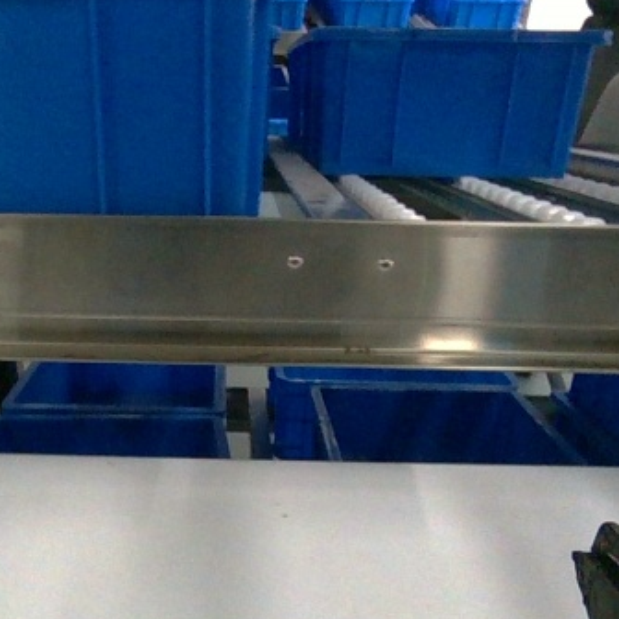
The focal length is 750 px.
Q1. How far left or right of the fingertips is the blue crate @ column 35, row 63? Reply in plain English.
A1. Relative to the jaws, the side-to-side position of the blue crate @ column 35, row 63 is 4.3 in left.

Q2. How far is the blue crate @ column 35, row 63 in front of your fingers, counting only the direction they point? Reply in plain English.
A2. The along-axis distance from the fingertips to the blue crate @ column 35, row 63 works out to 15.7 in.

